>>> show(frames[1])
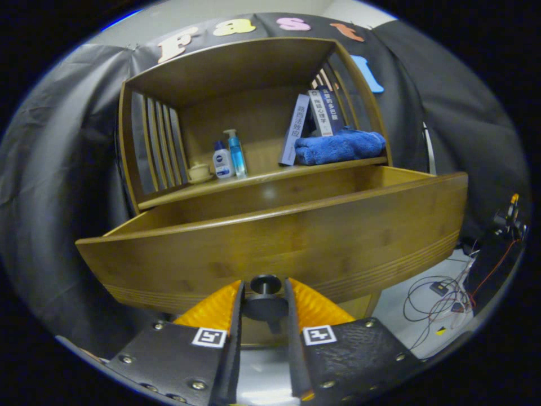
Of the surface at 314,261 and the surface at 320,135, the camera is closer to the surface at 314,261.
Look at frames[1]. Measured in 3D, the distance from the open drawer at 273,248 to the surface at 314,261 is 3.9 cm.
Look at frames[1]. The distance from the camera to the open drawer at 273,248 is 14.2 cm.
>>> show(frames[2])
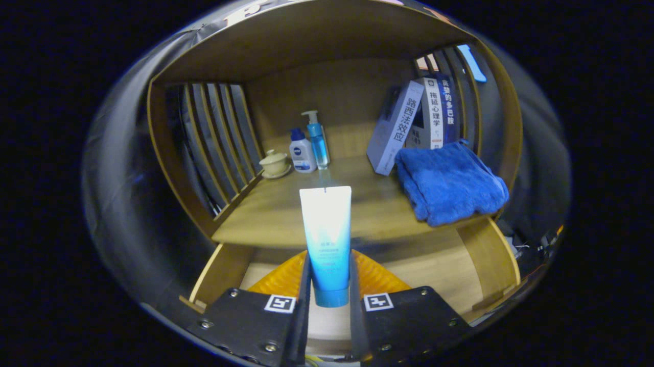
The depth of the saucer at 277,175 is 43.3 cm.
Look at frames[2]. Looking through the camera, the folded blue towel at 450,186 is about 18.2 cm away.
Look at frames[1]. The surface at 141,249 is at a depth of 13.9 cm.
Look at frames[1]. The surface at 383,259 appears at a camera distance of 15.4 cm.
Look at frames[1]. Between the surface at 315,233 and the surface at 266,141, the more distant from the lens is the surface at 266,141.
